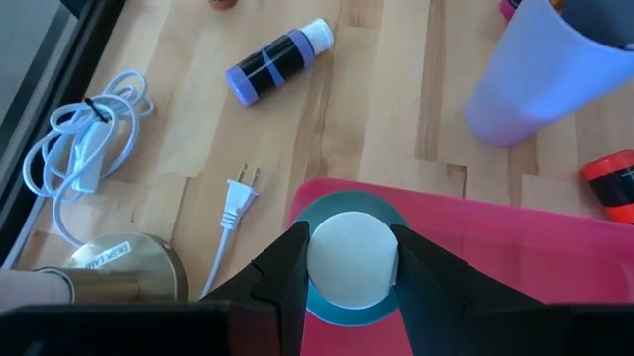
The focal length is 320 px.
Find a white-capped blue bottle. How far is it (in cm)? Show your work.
Position in the image: (263, 72)
Opposite edges: (233, 90), (330, 30)
Apparent size = √((330 − 233)² + (90 − 30)²) = 114 px
Actual size ≈ 10.0 cm
Distance from the camera = focal length × actual size / apparent size = 320 × 10.0 / 114 = 28.1 cm
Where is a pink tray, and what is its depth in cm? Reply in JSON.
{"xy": [560, 256], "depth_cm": 24.0}
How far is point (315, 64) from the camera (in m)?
0.302
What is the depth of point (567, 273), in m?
0.236
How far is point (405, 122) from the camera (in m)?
0.280
